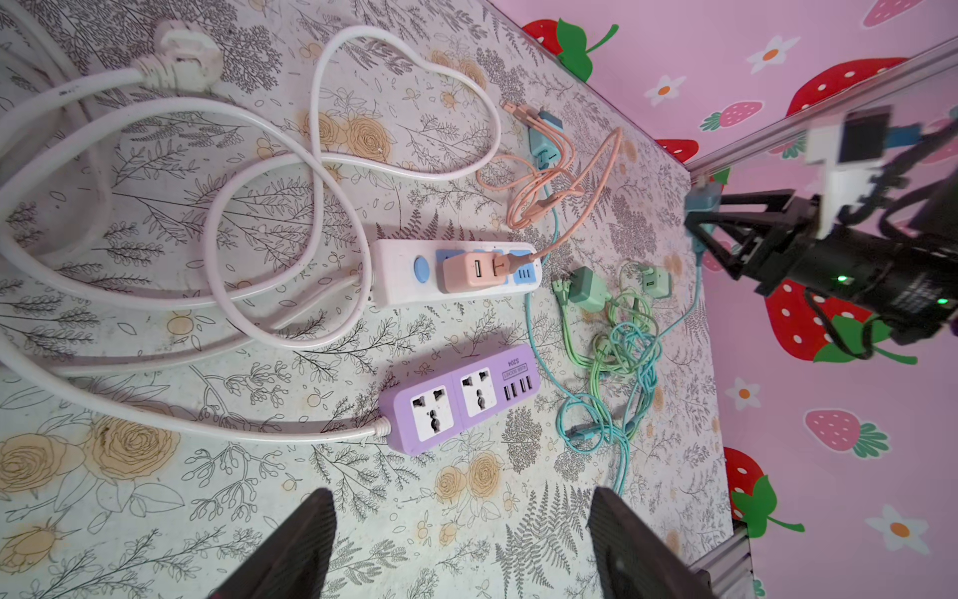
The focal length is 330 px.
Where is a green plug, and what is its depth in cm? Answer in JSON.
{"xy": [590, 294], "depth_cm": 42.8}
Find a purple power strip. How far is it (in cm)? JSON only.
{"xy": [434, 408], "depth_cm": 27.3}
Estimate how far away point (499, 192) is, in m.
0.40
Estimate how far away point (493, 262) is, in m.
0.27
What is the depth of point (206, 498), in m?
0.21
